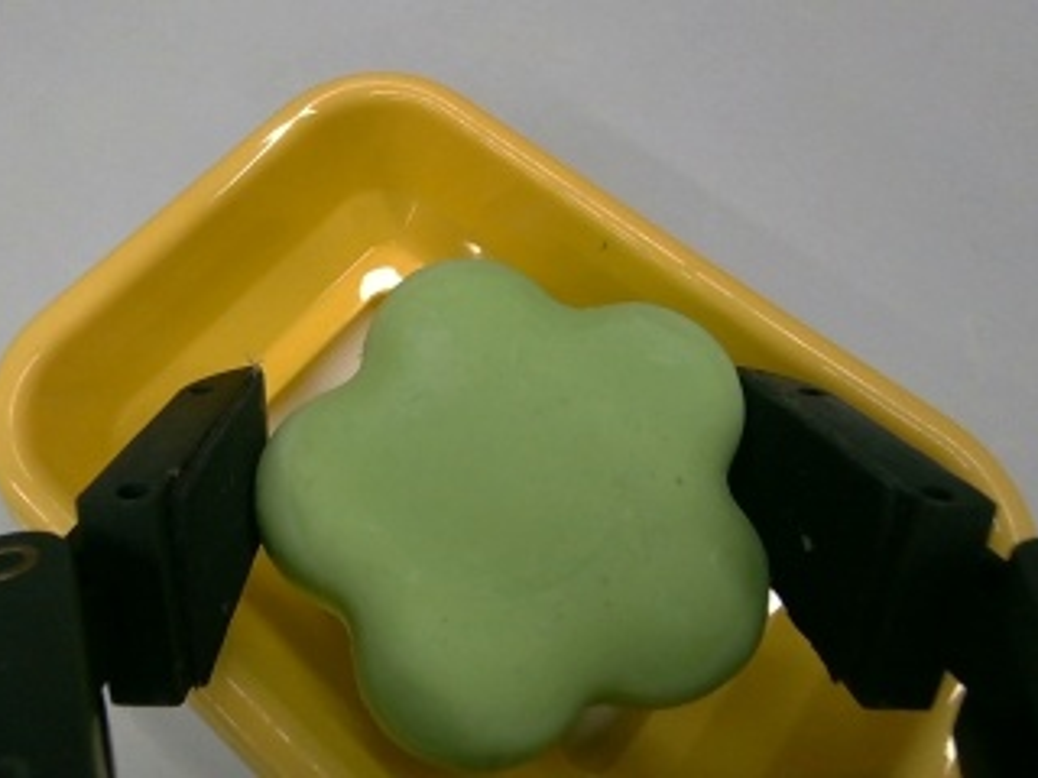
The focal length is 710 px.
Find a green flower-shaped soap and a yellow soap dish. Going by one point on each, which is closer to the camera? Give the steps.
Green flower-shaped soap: pixel (510, 507), depth ≈ 8.2 cm
Yellow soap dish: pixel (150, 309), depth ≈ 11.0 cm
Depths: 8.2 < 11.0
Closer to the camera: green flower-shaped soap
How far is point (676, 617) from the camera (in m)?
0.079
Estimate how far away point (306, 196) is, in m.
0.122
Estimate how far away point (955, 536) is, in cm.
6.4
